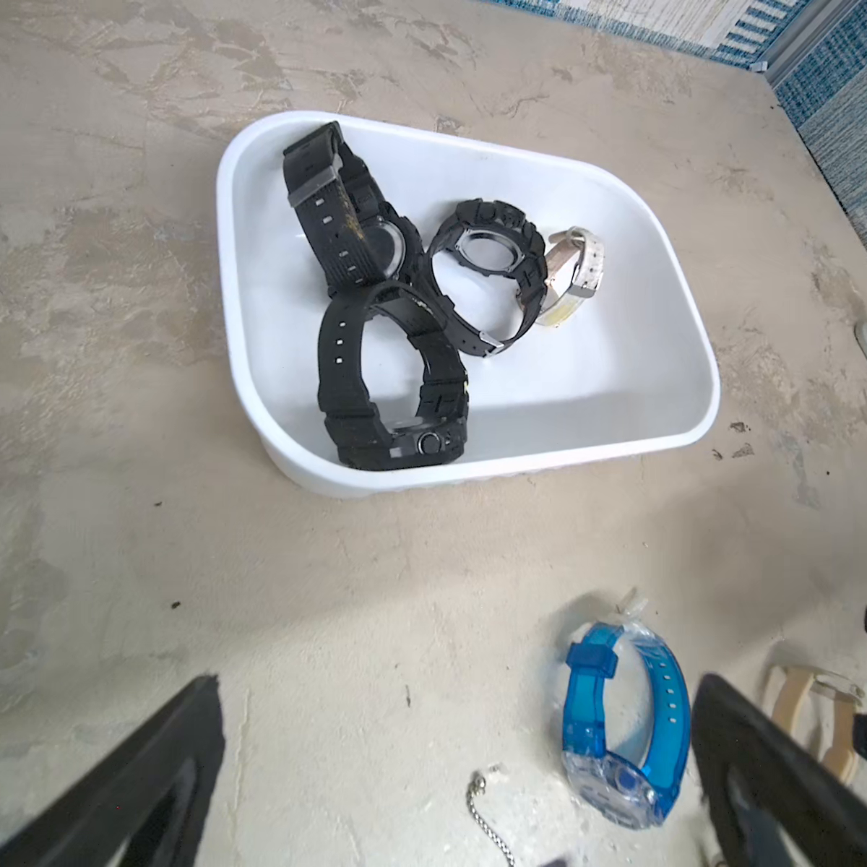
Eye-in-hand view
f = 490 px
how do i move the hand so it points straight at the blue watch located at (630, 792), left/right and up/down
Just 69 mm right and 125 mm down.
Relative to the fingertips, is the white storage box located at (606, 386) or the black watch located at (423, 441) nearer?
My pick is the black watch.
How far in front of the end effector tip, along its axis, is the blue watch located at (630, 792)?
About 48 mm, forward only.
